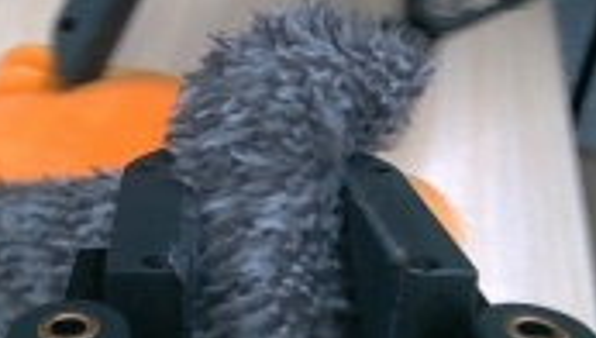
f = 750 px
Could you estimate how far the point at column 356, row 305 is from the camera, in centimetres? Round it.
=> 9 centimetres.
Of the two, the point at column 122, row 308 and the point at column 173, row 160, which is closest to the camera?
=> The point at column 122, row 308.
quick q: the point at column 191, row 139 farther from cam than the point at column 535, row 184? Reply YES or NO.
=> NO.
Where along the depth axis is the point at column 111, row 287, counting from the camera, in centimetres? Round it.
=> 7 centimetres.
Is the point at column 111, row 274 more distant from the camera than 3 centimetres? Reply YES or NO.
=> YES.
